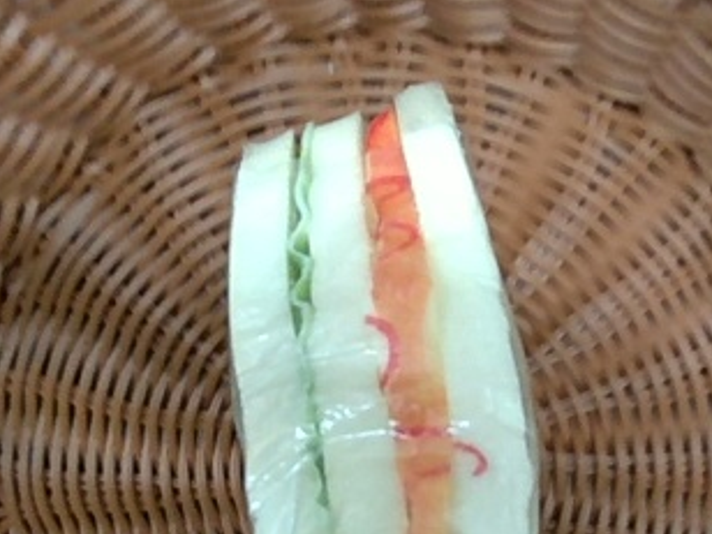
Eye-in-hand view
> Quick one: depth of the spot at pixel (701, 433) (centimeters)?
Approximately 22.0 cm.
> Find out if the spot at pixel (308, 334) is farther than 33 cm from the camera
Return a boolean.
false
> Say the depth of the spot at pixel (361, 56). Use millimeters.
The depth is 229 mm.
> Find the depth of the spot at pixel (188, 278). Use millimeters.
Its depth is about 239 mm.
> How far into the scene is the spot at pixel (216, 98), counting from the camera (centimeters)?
23.3 cm, roughly.
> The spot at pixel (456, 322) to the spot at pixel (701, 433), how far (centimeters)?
It comes to 10.7 cm.
